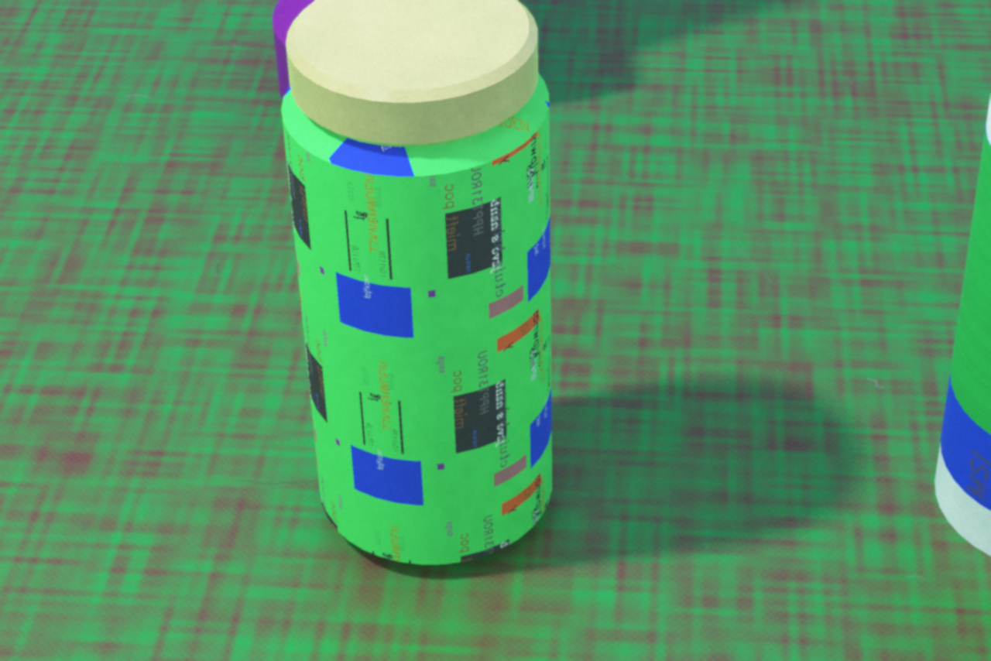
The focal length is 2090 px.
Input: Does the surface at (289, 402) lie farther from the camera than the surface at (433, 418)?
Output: Yes
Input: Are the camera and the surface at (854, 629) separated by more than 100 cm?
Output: No
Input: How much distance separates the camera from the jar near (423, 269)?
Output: 49.0 cm
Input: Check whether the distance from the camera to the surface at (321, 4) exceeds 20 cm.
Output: Yes
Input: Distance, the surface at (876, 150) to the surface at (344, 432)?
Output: 26.0 cm
